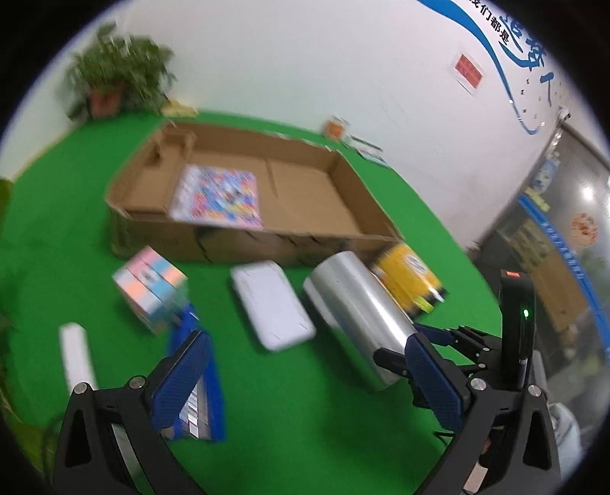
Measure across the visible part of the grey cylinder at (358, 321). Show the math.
Physical size ~ 8.2 cm
Edges: (336, 337), (392, 298)
Size in the image = sqrt((392 - 336)**2 + (337 - 298)**2) = 68 px
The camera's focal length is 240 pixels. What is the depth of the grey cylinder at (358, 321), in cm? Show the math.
Distance = focal length * physical size / size in the image = 240 * 8.2 / 68 = 28.9 cm
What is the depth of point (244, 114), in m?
0.842
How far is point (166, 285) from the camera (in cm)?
20.6
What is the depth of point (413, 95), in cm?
87.2
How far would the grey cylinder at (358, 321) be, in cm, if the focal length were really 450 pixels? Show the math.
Distance = focal length * physical size / size in the image = 450 * 8.2 / 68 = 54.3 cm
